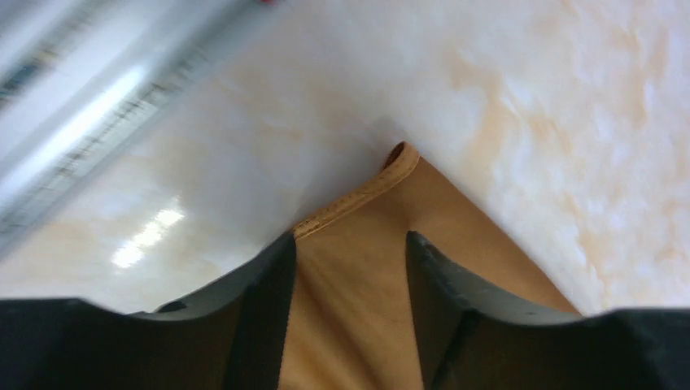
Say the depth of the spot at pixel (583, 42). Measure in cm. Approximately 16 cm.
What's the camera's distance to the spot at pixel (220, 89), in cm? The camera is 13 cm from the spot at pixel (220, 89).
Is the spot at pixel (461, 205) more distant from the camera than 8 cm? yes
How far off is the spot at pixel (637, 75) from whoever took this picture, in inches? 7 in or so.
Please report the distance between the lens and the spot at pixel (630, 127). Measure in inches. 7 in.
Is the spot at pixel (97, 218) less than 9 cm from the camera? no
